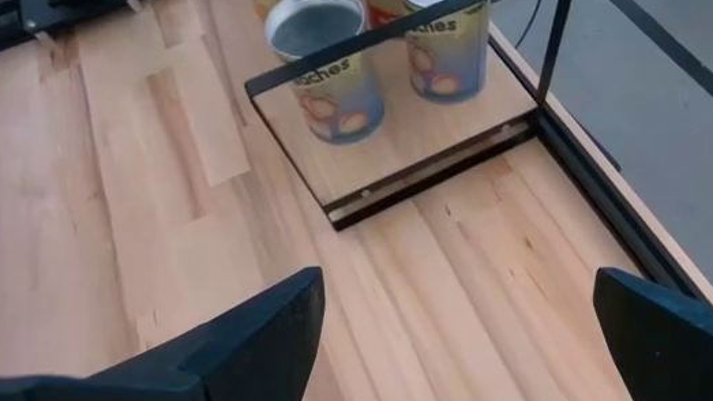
For the jaws to point directly at the can at (447, 45), the camera frame direction is up.
Along the tool axis, the can at (447, 45) sits beyond the tool tip by twenty-five centimetres.
